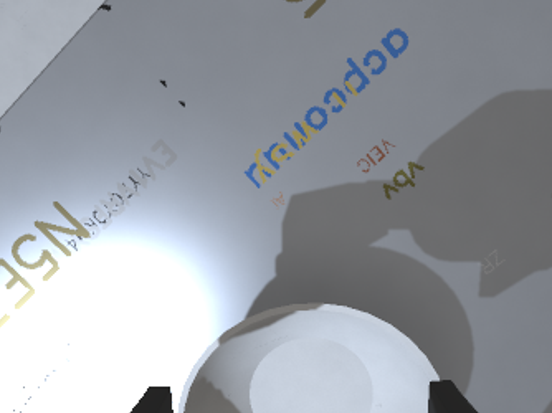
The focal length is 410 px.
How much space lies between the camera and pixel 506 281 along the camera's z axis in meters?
0.202

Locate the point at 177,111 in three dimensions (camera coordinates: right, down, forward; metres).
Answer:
(-0.046, -0.044, 0.209)

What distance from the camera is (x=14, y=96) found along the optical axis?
1134 mm

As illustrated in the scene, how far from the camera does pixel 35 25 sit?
1118mm

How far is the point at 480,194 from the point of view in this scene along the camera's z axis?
20.1 centimetres

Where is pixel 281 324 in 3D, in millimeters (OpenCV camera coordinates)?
(3, 59, 197)

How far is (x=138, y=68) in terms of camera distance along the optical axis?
0.684 feet

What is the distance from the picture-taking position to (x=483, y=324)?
205mm

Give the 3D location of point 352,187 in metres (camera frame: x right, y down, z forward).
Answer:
(0.039, -0.008, 0.205)

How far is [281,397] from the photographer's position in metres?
0.211

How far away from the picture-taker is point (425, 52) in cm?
19.8

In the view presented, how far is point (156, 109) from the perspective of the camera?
0.209m
